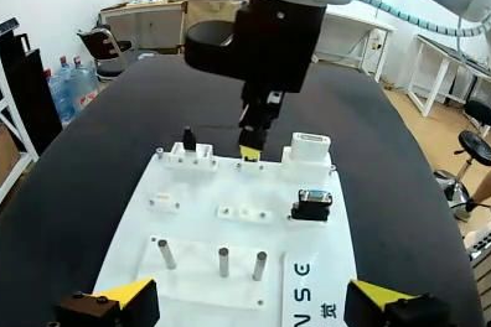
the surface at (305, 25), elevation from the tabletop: 0.20 m.
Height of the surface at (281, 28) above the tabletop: 0.19 m.
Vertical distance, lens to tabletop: 0.23 m.
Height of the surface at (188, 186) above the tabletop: 0.00 m.
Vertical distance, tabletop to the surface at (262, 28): 0.19 m.
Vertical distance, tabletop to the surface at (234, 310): 0.00 m.
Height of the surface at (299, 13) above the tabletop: 0.21 m.
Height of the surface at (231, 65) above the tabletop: 0.16 m.
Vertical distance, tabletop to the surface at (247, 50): 0.17 m.
